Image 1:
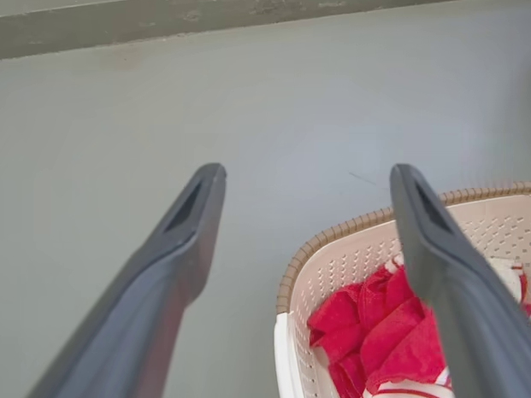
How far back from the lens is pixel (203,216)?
It's about 90 millimeters away.
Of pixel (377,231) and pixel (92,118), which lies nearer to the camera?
I'd say pixel (377,231).
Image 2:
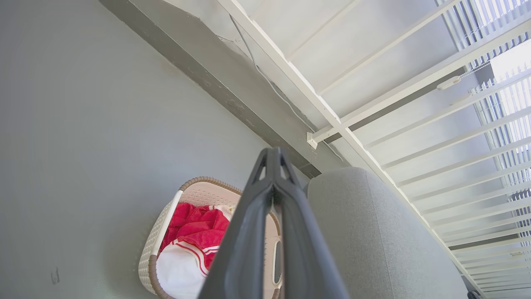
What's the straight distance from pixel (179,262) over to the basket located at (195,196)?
Around 138 millimeters.
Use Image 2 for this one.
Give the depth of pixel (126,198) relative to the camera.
I'd say 422 millimeters.
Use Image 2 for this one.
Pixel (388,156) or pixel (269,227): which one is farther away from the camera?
Pixel (388,156) is further.
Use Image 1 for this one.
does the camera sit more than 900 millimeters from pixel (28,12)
No
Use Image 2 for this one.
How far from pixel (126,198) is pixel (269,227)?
Estimated: 333 millimeters.
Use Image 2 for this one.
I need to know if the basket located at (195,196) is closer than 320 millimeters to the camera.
No
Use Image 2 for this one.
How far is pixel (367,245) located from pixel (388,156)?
Close to 709 millimeters.
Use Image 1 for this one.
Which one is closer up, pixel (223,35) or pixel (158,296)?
Pixel (158,296), it seems.
